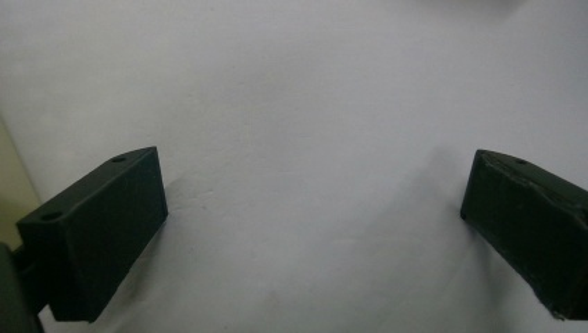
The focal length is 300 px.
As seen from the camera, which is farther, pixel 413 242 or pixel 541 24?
pixel 541 24

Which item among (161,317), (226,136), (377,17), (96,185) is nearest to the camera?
(96,185)

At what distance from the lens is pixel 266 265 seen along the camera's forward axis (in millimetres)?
91

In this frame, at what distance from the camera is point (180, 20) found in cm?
13.0

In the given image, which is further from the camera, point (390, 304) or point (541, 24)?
point (541, 24)

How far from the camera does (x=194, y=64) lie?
0.397 feet

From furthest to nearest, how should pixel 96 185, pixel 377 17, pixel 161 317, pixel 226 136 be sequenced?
pixel 377 17
pixel 226 136
pixel 161 317
pixel 96 185

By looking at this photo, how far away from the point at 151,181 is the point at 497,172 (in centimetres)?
8.7

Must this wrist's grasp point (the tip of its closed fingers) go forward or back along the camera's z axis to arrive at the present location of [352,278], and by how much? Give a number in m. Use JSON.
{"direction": "back", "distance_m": 0.022}

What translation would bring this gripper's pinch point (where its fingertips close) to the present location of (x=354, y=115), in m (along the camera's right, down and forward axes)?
(0.013, -0.021, 0.001)

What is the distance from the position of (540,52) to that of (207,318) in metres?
0.166

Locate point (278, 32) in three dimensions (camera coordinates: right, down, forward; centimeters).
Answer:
(-0.7, -5.8, 12.9)

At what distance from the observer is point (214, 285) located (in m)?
0.088

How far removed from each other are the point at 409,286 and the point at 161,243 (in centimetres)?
7.6

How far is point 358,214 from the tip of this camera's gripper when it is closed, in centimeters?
2.2

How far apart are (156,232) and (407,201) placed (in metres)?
0.080

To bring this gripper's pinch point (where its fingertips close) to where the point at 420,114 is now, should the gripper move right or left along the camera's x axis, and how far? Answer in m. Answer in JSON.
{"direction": "right", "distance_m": 0.038}

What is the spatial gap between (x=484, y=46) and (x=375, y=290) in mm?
114

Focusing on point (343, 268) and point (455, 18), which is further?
point (455, 18)

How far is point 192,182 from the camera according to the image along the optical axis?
101 millimetres

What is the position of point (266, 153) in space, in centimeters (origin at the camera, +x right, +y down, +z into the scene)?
(-1.0, -0.5, 10.6)

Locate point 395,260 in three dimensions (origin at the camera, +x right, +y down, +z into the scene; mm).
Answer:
(31, 29, 92)

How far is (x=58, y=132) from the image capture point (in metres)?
0.108

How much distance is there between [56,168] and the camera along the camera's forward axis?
102 millimetres

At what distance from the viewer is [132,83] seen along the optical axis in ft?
0.382

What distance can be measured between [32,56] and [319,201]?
0.424ft

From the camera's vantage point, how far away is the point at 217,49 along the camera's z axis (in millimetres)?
124
